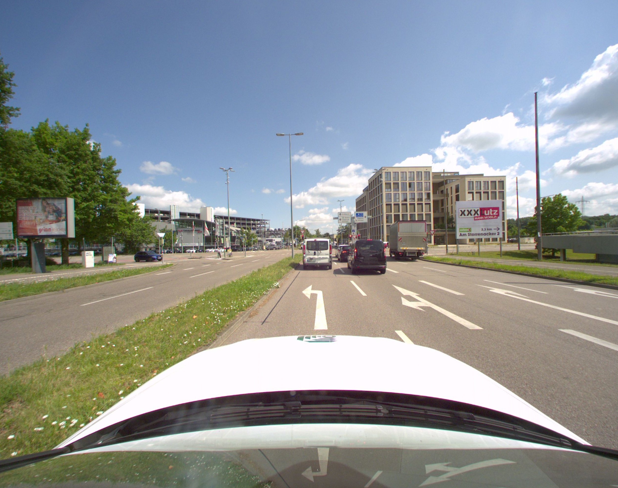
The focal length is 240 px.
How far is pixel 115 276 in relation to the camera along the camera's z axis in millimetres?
13624

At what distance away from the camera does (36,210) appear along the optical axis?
1739cm

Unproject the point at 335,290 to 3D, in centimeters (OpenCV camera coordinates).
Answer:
(91, 156, 809)

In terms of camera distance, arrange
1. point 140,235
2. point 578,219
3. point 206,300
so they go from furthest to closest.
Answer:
point 140,235
point 578,219
point 206,300

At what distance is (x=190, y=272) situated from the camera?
16737mm

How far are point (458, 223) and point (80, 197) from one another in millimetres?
40239

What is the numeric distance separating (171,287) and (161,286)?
0.78 m

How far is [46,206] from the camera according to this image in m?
17.4

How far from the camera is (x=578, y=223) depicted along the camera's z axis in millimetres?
29133

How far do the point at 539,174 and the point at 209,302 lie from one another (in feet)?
70.6

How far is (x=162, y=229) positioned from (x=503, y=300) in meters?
75.6

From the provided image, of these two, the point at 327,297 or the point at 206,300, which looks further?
the point at 327,297

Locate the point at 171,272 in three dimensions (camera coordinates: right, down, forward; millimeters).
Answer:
(-9877, 2000, 17337)

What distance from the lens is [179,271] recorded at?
1802 centimetres

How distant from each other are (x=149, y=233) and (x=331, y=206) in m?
56.5

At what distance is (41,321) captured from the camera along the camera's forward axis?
5601 mm

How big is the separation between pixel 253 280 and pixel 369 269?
277 inches

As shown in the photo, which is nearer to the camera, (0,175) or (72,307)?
(72,307)

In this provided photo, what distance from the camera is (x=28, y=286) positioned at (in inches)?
427

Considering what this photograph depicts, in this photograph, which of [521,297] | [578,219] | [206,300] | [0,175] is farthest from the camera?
[578,219]

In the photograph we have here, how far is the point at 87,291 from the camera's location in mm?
10197

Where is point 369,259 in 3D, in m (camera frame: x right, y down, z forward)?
(3.14, 0.79, 12.27)

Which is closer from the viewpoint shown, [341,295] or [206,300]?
[206,300]
